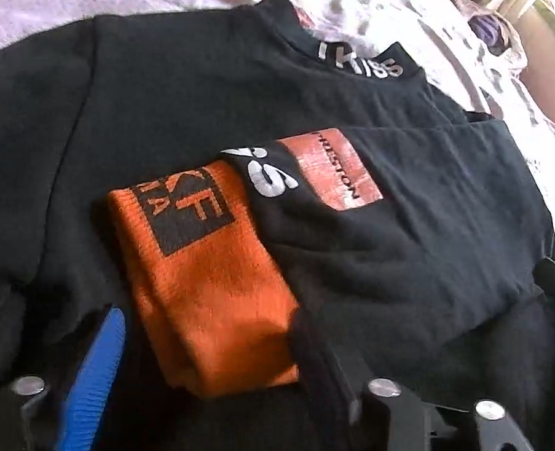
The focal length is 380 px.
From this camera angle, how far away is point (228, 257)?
0.444ft

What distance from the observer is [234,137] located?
166mm

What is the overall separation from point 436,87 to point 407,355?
261mm

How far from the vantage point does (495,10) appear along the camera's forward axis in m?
1.38

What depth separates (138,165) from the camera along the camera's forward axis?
135mm

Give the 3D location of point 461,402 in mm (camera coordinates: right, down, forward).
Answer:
(89, 80, 147)

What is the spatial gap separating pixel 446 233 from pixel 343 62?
133mm

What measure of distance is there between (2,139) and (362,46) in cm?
29.1

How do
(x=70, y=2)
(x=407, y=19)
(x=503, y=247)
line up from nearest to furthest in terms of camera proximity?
(x=70, y=2) < (x=503, y=247) < (x=407, y=19)

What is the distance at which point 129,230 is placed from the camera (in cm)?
12.3

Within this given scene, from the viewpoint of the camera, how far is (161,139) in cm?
14.6

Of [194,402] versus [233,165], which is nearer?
[194,402]

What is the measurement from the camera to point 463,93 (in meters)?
0.37

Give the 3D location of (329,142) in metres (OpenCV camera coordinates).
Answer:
(0.027, -0.041, 0.188)

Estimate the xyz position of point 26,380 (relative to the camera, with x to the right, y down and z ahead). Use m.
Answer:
(-0.051, 0.033, 0.061)

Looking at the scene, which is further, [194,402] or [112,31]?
[112,31]

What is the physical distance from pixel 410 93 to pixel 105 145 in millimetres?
236

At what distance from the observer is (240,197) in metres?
0.15

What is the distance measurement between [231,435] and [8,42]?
214 mm

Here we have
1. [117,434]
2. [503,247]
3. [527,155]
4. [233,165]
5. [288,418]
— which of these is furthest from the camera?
[527,155]

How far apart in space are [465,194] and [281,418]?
197mm

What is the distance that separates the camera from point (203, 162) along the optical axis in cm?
15.1

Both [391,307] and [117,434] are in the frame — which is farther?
[391,307]
